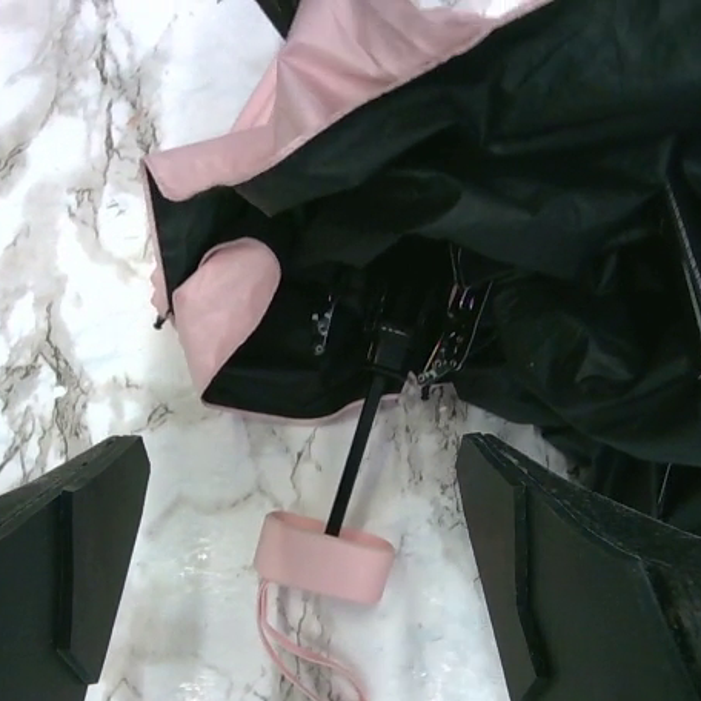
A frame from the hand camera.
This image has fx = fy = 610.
1. If the camera image were flipped horizontally, on which side of the black shaft at x=377, y=388 would the small pink handle at x=271, y=637 appear, left or right? Return JSON.
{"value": "right"}
2. In this photo, which edge of the black shaft at x=377, y=388 faces toward the small pink handle at x=271, y=637: left or right? Return JSON.
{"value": "left"}
3. A scanner reads this picture one horizontal line at a time, beginning with the bottom line. Which of the black shaft at x=377, y=388 or the small pink handle at x=271, y=637 does it reach first? Return JSON.
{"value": "the small pink handle"}
